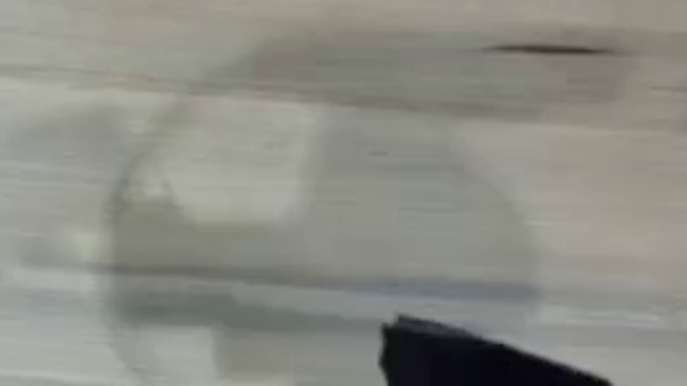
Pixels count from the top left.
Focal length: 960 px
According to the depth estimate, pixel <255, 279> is forty-seven centimetres from the camera.
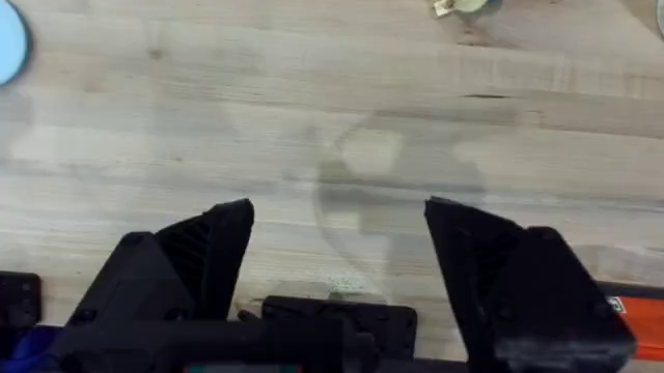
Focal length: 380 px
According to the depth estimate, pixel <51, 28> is forty-six centimetres from the camera.
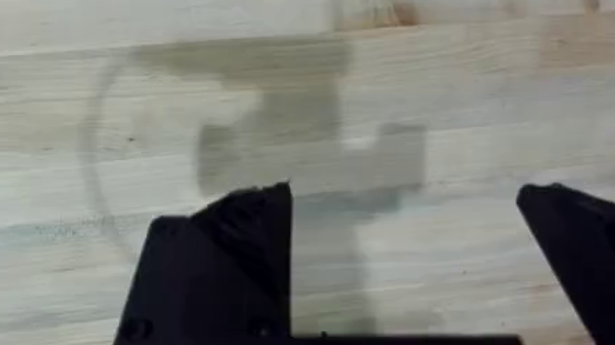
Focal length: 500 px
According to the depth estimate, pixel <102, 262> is forty-three centimetres from the camera.
